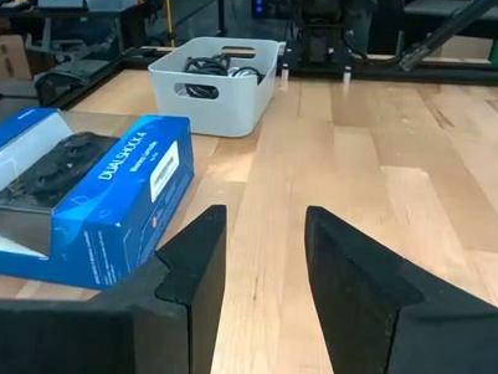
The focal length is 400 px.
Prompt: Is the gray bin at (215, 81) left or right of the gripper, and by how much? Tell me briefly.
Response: Looks like 2.8 cm left.

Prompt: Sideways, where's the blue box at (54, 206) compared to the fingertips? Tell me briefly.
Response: 13.7 cm left, more or less.

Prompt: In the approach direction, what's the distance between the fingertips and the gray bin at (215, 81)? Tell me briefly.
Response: Looks like 38.1 cm.

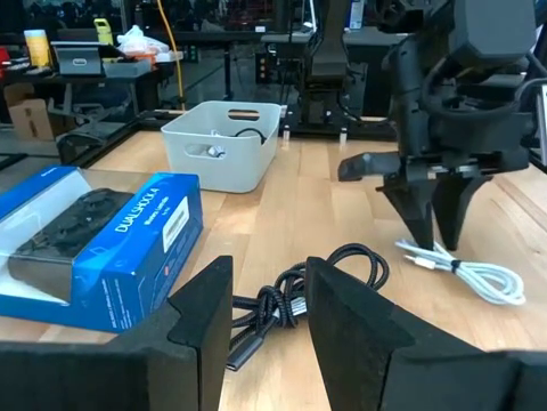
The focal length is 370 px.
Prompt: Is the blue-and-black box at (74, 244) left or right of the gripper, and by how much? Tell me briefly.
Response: Looks like 14.4 cm left.

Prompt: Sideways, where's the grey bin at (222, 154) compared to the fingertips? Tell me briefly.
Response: 2.9 cm left, more or less.

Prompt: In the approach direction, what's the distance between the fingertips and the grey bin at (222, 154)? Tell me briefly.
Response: Looks like 40.1 cm.

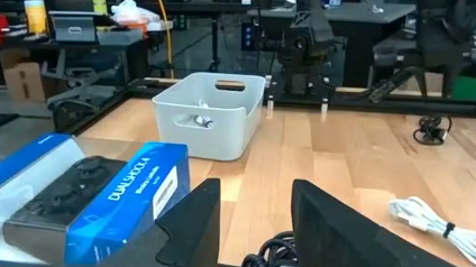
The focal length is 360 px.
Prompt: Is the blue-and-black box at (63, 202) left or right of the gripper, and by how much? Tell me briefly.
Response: Looks like 15.8 cm left.

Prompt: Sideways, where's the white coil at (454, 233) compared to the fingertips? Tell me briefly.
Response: 22.0 cm right, more or less.

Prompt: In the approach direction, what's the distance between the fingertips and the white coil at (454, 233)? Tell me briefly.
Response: Looks like 20.8 cm.

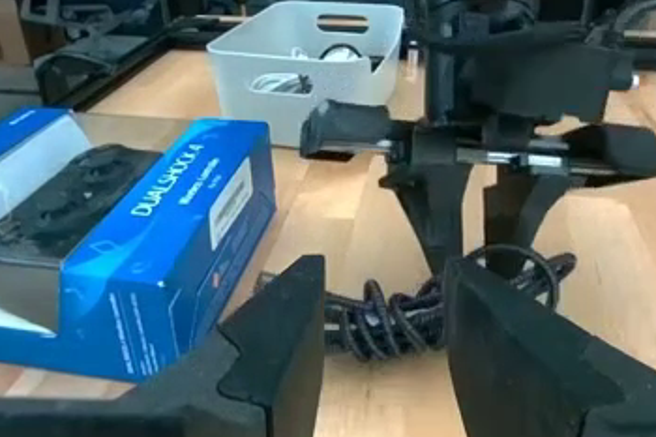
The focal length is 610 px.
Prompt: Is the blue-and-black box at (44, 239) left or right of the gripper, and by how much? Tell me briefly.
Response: Looks like 15.6 cm left.

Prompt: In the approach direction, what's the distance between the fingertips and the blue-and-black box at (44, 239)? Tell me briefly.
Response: Looks like 18.1 cm.

